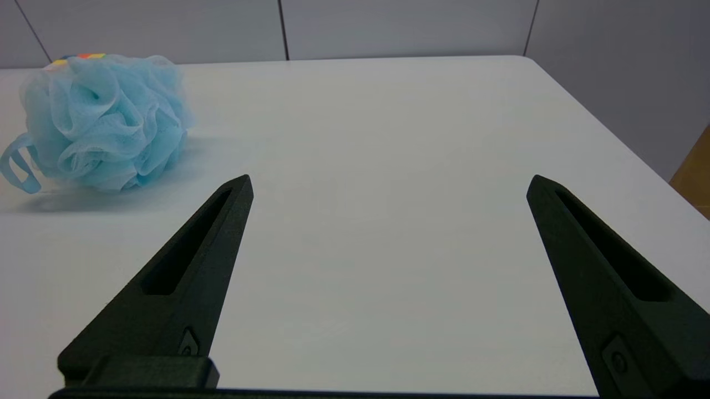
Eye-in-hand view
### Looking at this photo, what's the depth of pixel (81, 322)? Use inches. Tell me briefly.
Looks like 10.5 inches.

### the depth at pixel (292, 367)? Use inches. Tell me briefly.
Approximately 9.3 inches.

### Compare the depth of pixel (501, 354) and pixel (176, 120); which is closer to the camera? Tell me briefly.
I'd say pixel (501, 354).

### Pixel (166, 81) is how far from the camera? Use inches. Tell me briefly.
Looks like 13.8 inches.

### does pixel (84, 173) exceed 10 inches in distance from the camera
Yes

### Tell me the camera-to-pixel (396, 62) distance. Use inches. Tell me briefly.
23.8 inches, roughly.

